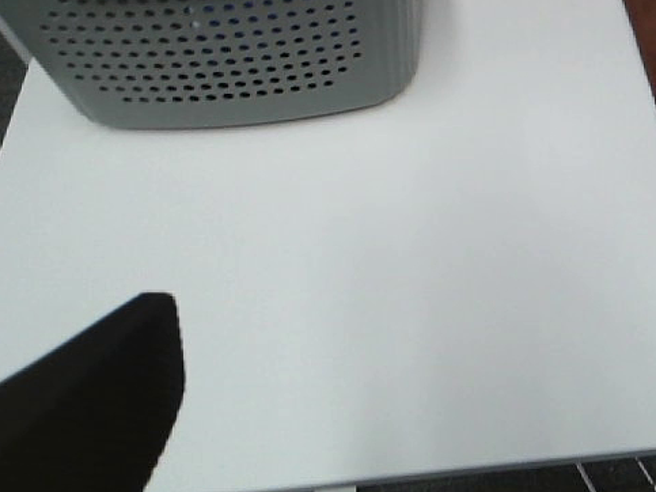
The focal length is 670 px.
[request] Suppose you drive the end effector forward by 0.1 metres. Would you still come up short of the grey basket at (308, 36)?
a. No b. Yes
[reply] b.
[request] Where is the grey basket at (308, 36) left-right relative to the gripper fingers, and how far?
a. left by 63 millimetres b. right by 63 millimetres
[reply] a.
